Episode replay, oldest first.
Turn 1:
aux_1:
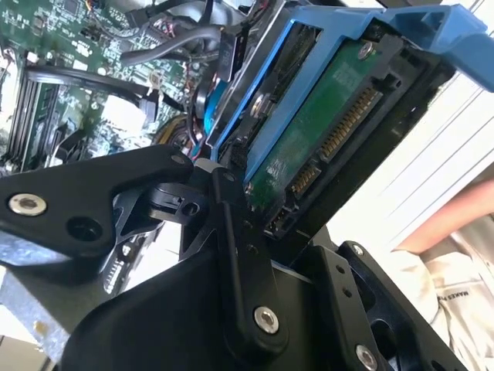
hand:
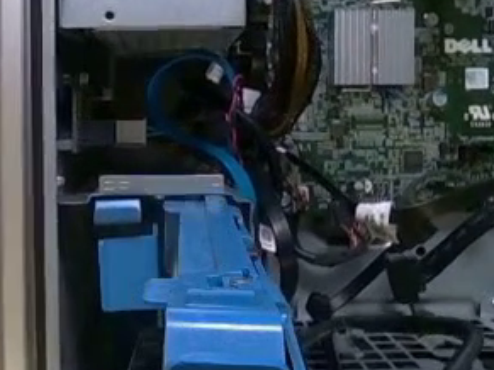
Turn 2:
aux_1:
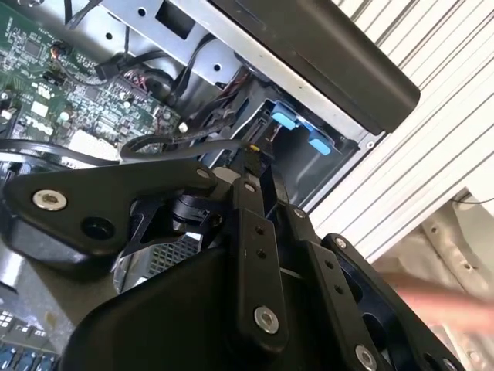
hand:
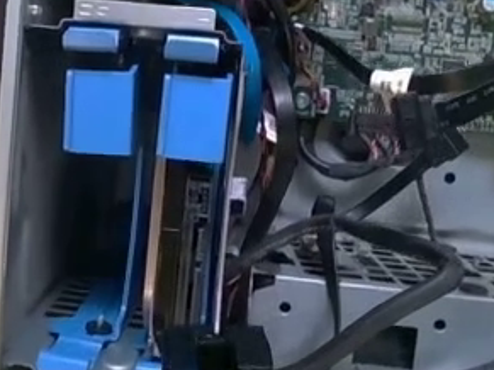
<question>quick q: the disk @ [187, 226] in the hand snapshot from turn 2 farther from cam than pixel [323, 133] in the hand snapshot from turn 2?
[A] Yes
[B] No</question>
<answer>B</answer>
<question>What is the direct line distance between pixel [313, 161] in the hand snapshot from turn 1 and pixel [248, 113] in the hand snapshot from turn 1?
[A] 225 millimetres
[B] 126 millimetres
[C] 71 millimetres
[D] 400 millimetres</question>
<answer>C</answer>
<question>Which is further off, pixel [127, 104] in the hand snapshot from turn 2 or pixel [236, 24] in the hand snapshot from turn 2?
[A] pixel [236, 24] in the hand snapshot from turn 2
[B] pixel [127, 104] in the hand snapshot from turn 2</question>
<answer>A</answer>
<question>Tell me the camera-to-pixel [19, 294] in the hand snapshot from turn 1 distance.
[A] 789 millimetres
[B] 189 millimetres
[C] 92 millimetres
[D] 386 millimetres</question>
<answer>D</answer>
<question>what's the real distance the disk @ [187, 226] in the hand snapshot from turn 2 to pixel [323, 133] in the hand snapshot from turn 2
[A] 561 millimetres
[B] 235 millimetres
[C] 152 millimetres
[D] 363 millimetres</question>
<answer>C</answer>
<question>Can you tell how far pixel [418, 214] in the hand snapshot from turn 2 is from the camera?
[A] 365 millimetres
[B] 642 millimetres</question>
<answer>A</answer>
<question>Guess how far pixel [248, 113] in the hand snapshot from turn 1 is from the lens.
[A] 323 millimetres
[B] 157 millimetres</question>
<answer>A</answer>
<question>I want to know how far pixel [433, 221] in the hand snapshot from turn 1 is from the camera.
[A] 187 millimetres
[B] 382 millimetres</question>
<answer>B</answer>
